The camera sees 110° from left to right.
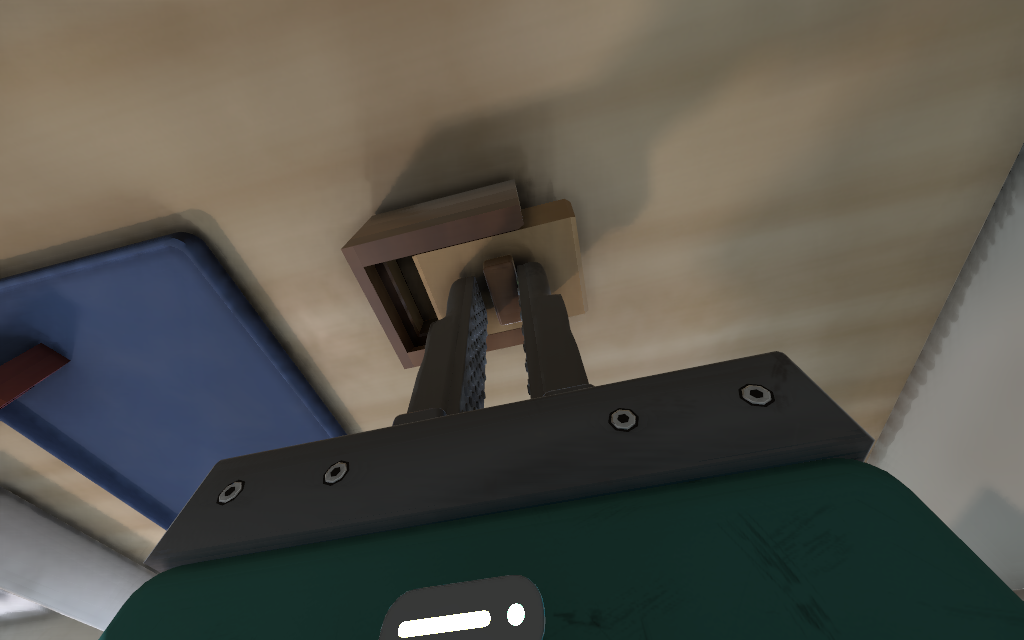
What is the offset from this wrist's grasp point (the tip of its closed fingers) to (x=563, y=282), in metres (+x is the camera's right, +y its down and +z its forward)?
(0.026, -0.004, 0.001)

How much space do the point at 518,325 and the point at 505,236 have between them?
43 mm

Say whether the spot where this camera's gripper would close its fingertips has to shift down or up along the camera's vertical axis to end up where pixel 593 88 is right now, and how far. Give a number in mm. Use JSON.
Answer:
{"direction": "up", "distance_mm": 86}

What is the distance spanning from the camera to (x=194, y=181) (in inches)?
6.56

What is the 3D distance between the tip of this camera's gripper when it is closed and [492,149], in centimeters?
6.7

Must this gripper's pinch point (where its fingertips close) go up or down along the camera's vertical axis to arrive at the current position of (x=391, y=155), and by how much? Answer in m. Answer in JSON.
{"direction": "up", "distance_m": 0.063}

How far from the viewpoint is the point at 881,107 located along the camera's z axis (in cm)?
16.1

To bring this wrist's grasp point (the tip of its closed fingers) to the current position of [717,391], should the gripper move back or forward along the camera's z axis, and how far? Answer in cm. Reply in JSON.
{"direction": "back", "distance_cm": 9.4}

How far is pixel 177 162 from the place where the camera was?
0.162m

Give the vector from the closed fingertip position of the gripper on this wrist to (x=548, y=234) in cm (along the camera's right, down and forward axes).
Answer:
(1.9, -2.1, -1.1)

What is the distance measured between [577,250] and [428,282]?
0.063 metres

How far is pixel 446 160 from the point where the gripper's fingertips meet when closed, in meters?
0.068

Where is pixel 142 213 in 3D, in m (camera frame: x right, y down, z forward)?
(-0.178, -0.051, 0.174)

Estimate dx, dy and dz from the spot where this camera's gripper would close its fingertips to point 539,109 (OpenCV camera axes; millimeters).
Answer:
(16, -79, 4)

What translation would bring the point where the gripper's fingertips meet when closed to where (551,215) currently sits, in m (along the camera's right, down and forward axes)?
(0.020, -0.028, -0.011)

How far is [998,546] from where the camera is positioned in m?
0.237

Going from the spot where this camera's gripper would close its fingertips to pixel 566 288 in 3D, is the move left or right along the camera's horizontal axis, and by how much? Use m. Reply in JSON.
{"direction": "right", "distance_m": 0.028}

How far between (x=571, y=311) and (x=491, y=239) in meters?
0.049

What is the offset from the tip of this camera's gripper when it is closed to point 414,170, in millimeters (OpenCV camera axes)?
(-41, -57, 16)

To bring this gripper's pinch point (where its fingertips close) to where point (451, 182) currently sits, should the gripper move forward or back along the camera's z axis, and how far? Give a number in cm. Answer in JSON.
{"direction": "forward", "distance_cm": 1.9}
